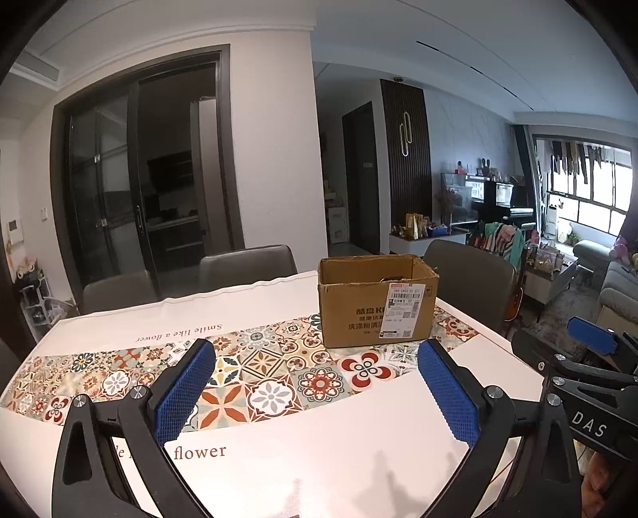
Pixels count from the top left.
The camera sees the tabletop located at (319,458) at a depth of 0.3 metres.
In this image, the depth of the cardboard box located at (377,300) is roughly 0.4 metres.
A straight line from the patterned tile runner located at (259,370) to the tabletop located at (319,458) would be 0.2 metres long.
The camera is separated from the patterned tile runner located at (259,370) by 0.4 metres.
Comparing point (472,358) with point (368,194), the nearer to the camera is point (472,358).
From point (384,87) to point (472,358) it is 3.0 metres.
